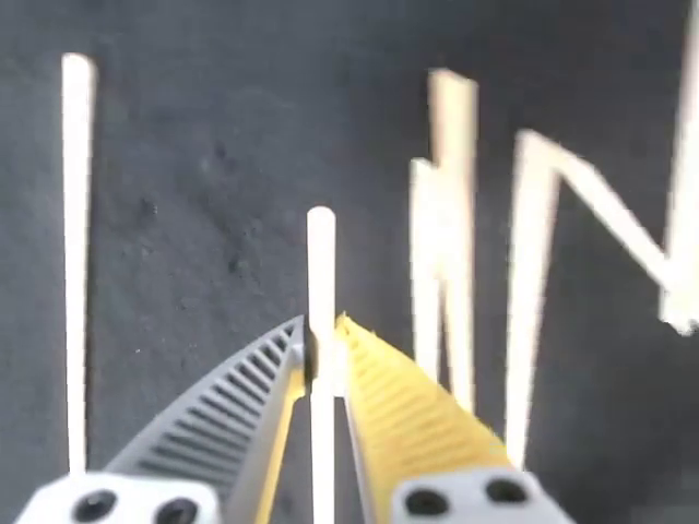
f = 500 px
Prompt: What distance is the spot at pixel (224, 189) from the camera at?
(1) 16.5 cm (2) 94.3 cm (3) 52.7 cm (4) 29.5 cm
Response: 1

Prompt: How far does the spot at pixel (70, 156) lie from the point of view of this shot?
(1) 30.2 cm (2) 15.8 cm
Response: 2

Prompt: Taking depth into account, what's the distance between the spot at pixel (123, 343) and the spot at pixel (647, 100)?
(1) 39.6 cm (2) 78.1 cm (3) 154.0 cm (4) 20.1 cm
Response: 4

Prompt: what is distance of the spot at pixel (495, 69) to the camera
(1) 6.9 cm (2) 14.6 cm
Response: 2

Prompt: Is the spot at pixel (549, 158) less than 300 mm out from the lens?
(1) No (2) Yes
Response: 2

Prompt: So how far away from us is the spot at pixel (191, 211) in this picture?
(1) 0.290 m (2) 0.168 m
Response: 2

